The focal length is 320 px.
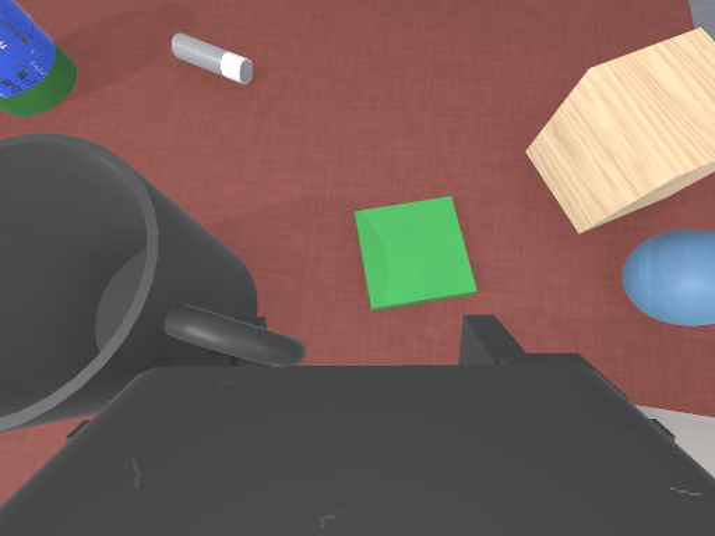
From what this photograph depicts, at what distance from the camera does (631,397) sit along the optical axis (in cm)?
15.2

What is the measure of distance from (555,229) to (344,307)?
0.12m

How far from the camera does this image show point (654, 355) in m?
0.16

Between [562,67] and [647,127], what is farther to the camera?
[562,67]

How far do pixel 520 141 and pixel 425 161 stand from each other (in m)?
0.06

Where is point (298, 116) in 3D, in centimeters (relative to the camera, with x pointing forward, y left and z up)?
(20.0, 3.6, 9.3)

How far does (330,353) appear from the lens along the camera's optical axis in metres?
0.16

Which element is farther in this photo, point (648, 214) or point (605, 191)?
point (648, 214)

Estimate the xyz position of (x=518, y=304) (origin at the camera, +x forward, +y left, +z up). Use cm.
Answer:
(16.5, -8.2, -1.9)

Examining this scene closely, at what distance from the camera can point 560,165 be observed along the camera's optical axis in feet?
0.56

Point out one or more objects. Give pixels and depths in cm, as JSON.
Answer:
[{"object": "tile", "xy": [414, 253], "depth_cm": 16.4}, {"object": "battery", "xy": [212, 57], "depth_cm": 19.7}, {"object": "cube", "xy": [631, 131], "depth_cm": 12.9}, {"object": "mug", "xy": [97, 277], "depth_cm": 16.0}, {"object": "ball", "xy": [673, 277], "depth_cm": 13.3}]

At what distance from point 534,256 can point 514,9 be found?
17.7 cm

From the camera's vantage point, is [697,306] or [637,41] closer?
[697,306]

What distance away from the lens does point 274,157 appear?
19.2 cm

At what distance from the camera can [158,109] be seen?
0.667 feet

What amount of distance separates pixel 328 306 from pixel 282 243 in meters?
0.04

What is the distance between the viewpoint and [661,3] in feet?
0.72

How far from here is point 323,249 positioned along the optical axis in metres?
0.17
